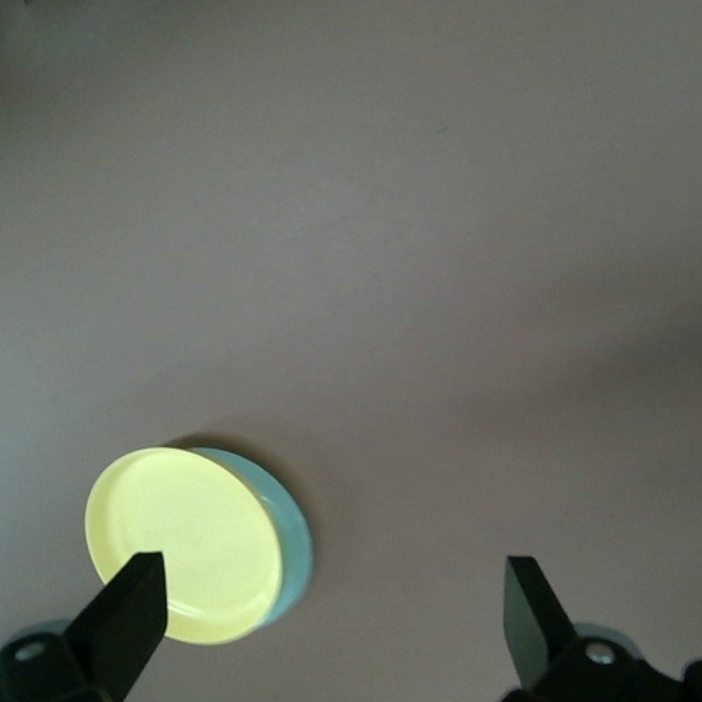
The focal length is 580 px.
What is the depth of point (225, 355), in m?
0.489
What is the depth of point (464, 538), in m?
0.477
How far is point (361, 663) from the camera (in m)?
0.529
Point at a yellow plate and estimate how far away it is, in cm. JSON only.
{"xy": [166, 500], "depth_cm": 50.8}
